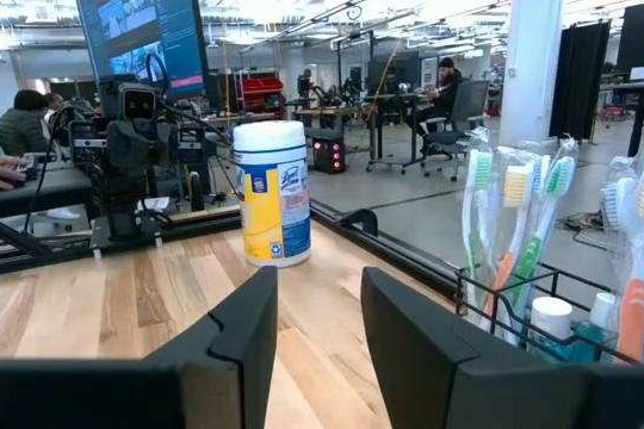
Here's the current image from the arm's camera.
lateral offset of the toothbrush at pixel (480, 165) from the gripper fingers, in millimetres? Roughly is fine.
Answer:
right 134 millimetres
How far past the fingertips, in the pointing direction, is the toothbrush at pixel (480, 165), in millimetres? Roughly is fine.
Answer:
around 183 millimetres
